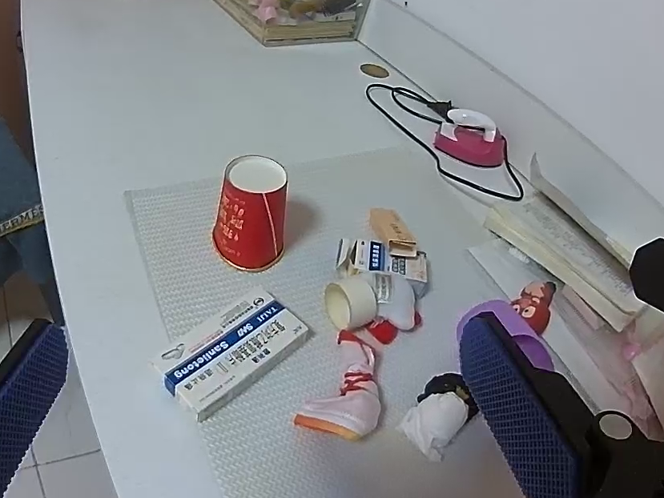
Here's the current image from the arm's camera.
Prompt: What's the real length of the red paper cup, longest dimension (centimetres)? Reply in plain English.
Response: Looks like 9.8 cm.

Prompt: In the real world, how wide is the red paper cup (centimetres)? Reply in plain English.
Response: Somewhere near 5.4 cm.

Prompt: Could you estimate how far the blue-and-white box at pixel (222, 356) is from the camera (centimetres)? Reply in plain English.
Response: 33.8 cm or so.

